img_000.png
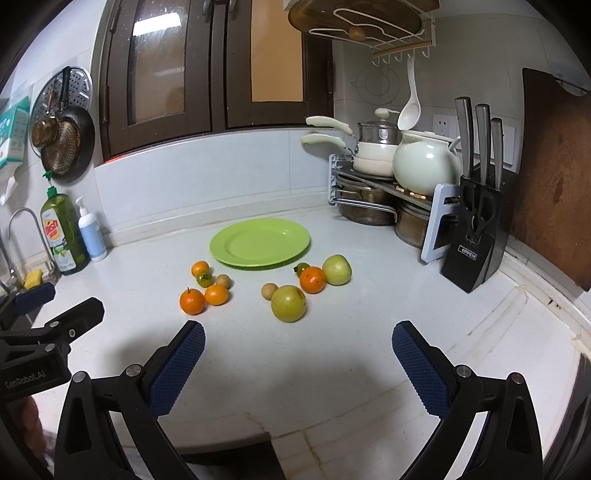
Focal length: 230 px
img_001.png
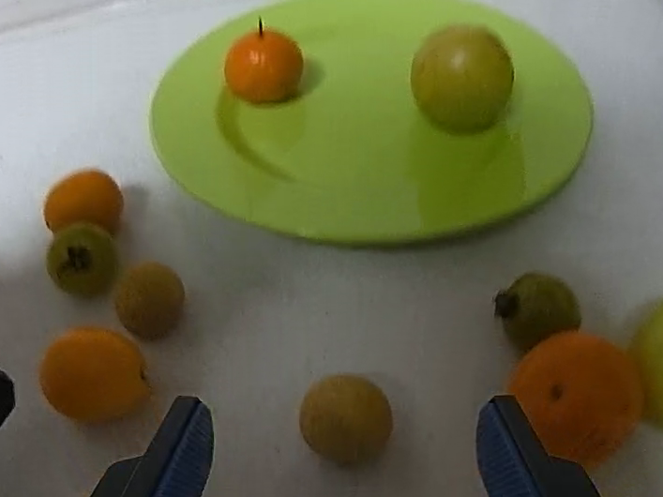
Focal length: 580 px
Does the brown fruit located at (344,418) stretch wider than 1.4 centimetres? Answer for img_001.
Yes.

